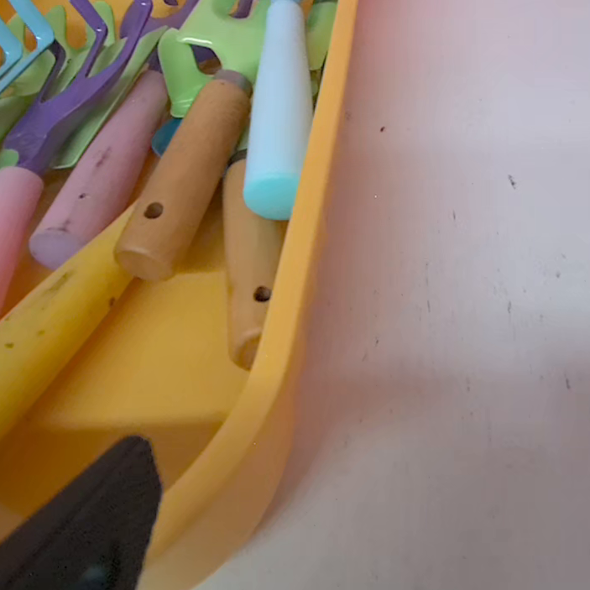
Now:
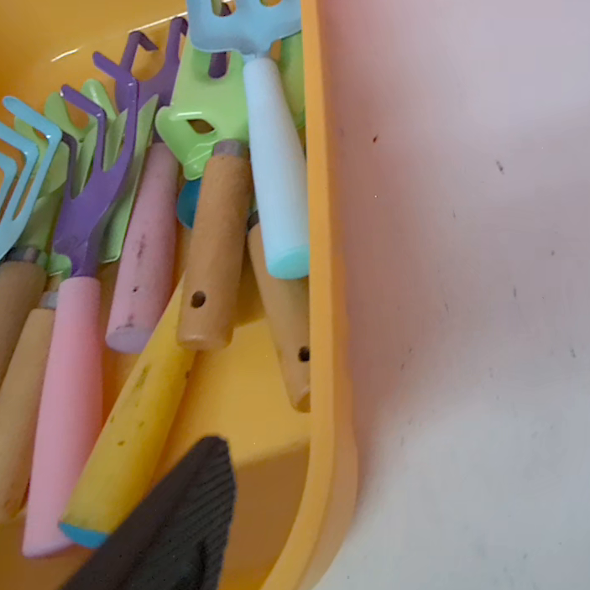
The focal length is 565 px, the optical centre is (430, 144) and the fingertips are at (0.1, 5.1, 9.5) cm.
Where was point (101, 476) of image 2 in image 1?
out of view
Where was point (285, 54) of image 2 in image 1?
[314, 16]
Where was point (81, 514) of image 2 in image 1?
out of view
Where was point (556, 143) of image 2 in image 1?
[574, 172]
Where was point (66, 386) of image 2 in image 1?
out of view
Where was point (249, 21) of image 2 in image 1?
out of view
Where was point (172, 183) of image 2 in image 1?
[156, 112]
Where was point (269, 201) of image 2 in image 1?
[264, 133]
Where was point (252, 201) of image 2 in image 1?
[243, 134]
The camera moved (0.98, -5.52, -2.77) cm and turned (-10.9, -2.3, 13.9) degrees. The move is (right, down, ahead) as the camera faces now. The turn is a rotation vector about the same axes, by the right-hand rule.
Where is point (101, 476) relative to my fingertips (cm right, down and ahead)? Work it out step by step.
Match in image 1: out of view, so can't triangulate
Depth by eye ≈ 21.6 cm
Right of the camera ≈ -12.6 cm
Down from the camera ≈ 11.8 cm
From the fingertips = (right, down, depth) − fingertips = (-12.6, 11.8, 21.6) − (0.1, 5.1, 9.5) = (-12.7, 6.7, 12.1) cm
Is that point where the fingertips would close? no
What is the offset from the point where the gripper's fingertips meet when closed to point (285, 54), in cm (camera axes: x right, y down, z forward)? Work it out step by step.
Match in image 1: (314, 16)
Lens distortion: small
Without the rotation = (314, 16) rotated by (10.9, 2.3, -13.9) degrees = (289, -69)
Parallax in y = -69 − 54 = -123 px
Pixels from centre = -69 − 144 = -213 px
Depth = (focal length × move down − pixels from centre × move ahead) / parallax = (565 × (-5.52) − (-213) × (-2.77)) / (-123) = (-3118.8 − 590.01) / (-123) = -3708.81 / (-123) = 30.2 cm
Right of the camera ≈ -7.7 cm
Down from the camera ≈ -4.5 cm
From the fingertips = (right, down, depth) − fingertips = (-7.7, -4.5, 30.2) − (0.1, 5.1, 9.5) = (-7.8, -9.6, 20.7) cm
Is that point where the fingertips would close? no
